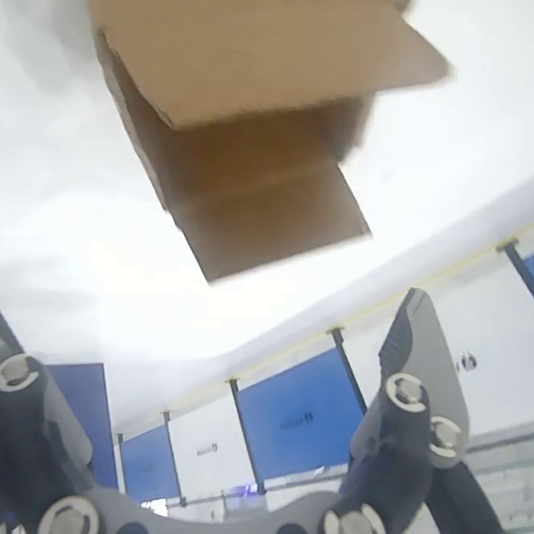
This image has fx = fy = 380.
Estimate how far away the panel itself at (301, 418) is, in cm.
344.6
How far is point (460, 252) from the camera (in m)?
2.57
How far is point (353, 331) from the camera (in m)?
3.43
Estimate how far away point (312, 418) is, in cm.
354.4
